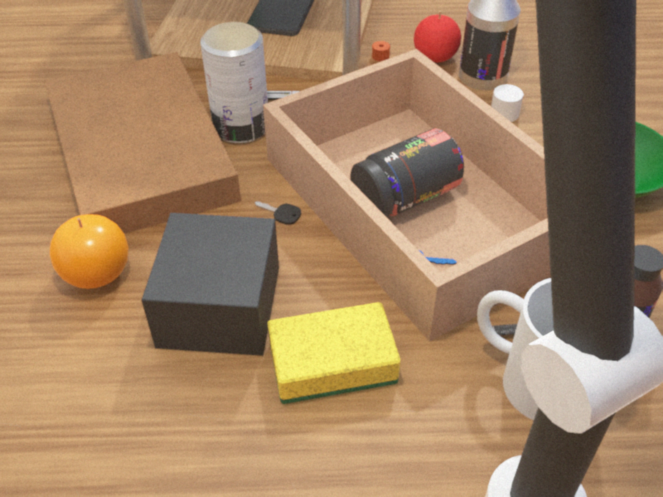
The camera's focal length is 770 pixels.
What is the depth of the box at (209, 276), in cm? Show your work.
Real span: about 12.4 cm
Edges: (205, 351), (214, 215)
Apparent span = sqrt((214 - 205)^2 + (351 - 215)^2) = 136 px
Distance from the camera = focal length * real span / apparent span = 770 * 12.4 / 136 = 70.2 cm
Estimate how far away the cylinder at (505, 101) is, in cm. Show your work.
Real span: about 3.2 cm
Edges: (493, 99), (520, 105)
Apparent span = sqrt((520 - 493)^2 + (105 - 99)^2) = 28 px
Distance from the camera = focal length * real span / apparent span = 770 * 3.2 / 28 = 88.0 cm
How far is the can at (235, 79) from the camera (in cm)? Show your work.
Real span: about 13.2 cm
Edges: (229, 22), (242, 142)
Apparent span = sqrt((242 - 229)^2 + (142 - 22)^2) = 121 px
Distance from the camera = focal length * real span / apparent span = 770 * 13.2 / 121 = 84.0 cm
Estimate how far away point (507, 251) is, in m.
0.666
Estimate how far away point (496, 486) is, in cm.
56.0
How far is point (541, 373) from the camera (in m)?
0.431
